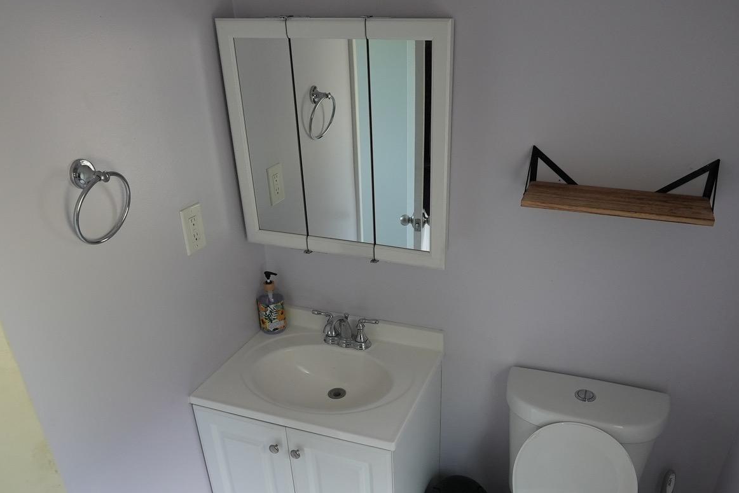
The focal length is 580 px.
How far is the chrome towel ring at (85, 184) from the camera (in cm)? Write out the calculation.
Edges: (88, 160), (88, 244)
Actual span ≈ 17.3 cm
Span in pixels = 244 − 160 = 84 px
Depth = focal length × actual span ÷ span in pixels = 580 × 17.3 ÷ 84 = 119.5 cm
